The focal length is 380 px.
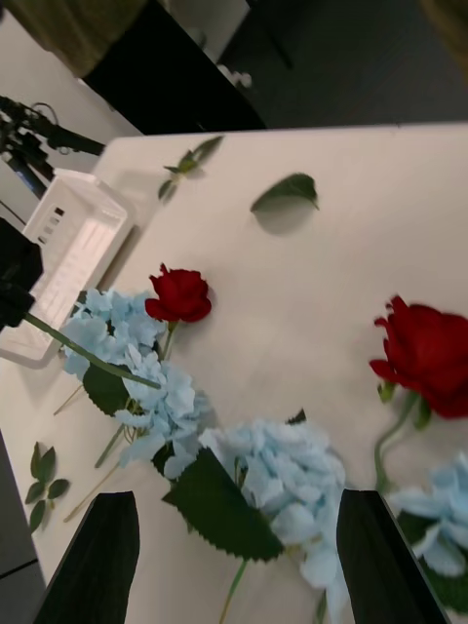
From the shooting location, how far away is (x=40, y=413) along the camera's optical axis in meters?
0.71

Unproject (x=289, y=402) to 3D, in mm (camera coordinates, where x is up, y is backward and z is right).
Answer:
(-90, -386, 60)

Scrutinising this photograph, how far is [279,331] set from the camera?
0.43 m

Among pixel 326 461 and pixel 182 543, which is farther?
pixel 182 543

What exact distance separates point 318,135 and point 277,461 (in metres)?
0.43

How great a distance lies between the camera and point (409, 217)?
1.247ft

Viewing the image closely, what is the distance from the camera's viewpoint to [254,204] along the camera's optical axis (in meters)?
0.53

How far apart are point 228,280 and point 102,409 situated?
0.741 ft

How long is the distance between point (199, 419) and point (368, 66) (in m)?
1.75

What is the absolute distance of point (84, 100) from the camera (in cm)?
212.0

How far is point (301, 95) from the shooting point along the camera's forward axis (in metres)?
1.82

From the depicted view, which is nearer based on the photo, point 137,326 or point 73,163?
point 137,326

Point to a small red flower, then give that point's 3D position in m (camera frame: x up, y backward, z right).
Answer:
[428,356], at (-0.030, -0.263, 0.138)

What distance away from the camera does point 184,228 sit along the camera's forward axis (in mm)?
641

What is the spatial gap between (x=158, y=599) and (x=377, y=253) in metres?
0.42

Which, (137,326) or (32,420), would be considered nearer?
(137,326)

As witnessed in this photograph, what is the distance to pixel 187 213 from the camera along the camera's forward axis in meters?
0.65

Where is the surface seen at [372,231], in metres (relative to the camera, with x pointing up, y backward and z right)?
(0.086, -0.402, 0.151)
